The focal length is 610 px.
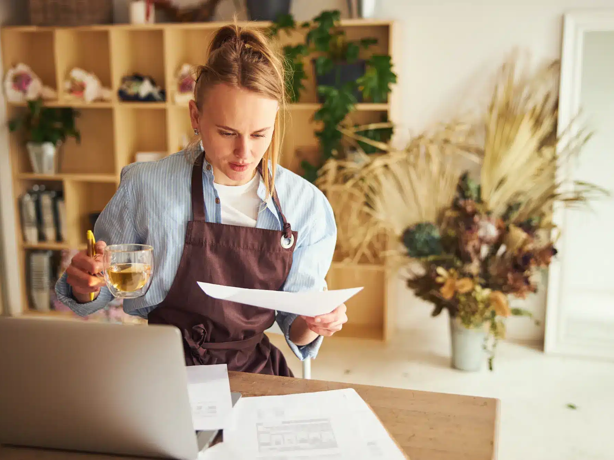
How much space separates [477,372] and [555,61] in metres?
1.69

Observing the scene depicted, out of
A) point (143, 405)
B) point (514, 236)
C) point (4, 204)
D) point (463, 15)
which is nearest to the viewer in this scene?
point (143, 405)

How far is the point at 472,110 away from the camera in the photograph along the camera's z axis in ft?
11.1

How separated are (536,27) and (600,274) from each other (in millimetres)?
1396

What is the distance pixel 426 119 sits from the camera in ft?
11.4

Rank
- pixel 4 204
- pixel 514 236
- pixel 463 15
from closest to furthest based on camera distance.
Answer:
pixel 514 236, pixel 463 15, pixel 4 204

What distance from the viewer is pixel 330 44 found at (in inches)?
133

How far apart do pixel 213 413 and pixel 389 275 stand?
2.36 m

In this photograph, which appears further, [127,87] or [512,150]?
[127,87]

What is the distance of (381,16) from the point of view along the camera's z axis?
136 inches

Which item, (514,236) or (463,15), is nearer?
(514,236)

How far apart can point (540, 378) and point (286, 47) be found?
2.21 m

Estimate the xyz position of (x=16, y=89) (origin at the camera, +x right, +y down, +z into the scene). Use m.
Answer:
(-1.82, -0.88, 3.86)

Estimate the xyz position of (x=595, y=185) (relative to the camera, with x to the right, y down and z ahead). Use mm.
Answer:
(1570, -243, 3292)

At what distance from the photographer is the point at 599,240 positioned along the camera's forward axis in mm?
3351

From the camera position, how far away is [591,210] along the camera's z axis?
10.9 feet

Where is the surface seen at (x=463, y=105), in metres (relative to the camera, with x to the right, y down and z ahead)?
(0.88, -0.70, 3.41)

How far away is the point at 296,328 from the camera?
1517 mm

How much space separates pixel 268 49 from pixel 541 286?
2486 mm

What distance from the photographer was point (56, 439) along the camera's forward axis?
948mm

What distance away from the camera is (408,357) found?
332 cm

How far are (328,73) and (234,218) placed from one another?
6.71 ft

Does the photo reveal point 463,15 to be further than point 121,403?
Yes
